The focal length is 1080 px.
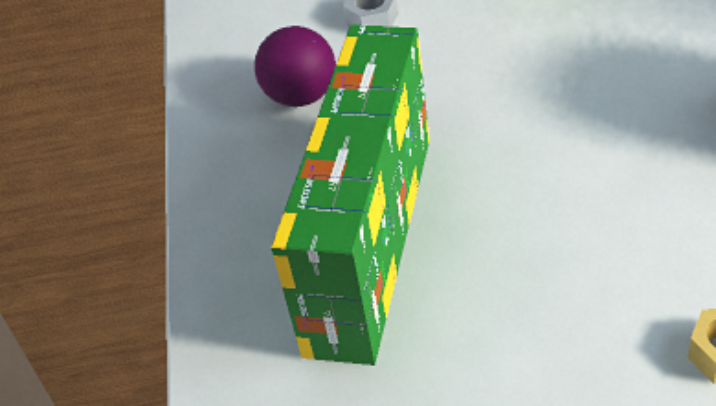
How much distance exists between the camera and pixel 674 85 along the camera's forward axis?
664mm

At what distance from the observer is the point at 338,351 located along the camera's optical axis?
1.815ft

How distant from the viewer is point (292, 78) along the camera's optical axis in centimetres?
65.8

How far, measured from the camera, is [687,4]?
715mm

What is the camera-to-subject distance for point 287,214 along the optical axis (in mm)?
511

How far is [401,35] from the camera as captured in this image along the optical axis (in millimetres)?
588

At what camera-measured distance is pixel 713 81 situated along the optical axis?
66.2 cm

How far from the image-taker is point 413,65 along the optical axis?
1.937 feet

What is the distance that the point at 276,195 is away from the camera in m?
0.644

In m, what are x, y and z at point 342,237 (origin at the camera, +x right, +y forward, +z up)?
(-0.007, 0.497, -0.016)
